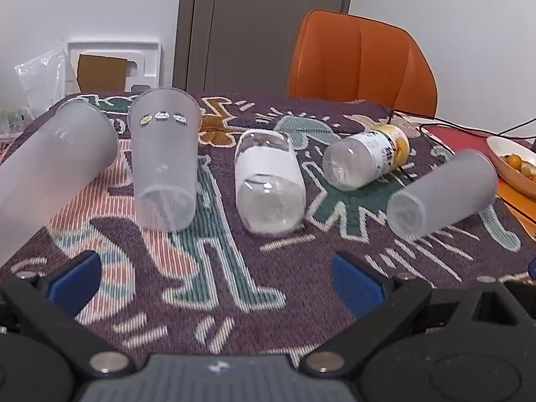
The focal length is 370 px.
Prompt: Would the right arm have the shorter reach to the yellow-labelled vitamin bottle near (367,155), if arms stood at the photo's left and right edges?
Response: yes

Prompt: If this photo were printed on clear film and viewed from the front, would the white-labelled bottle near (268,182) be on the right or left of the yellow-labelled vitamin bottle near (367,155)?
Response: left

